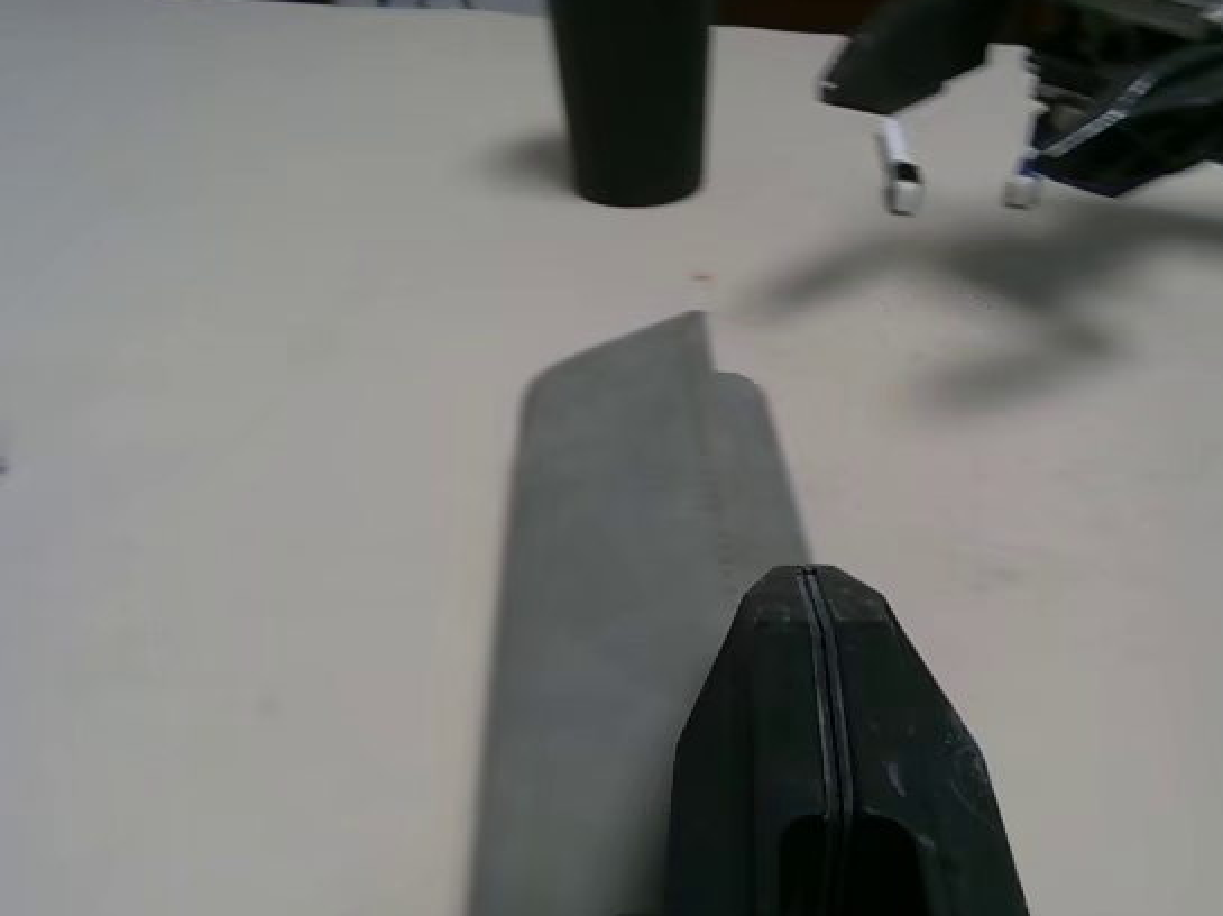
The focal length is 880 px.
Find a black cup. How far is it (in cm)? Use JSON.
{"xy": [631, 14], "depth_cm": 32.8}
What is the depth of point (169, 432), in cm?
25.2
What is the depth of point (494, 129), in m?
0.465
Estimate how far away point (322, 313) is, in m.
0.306
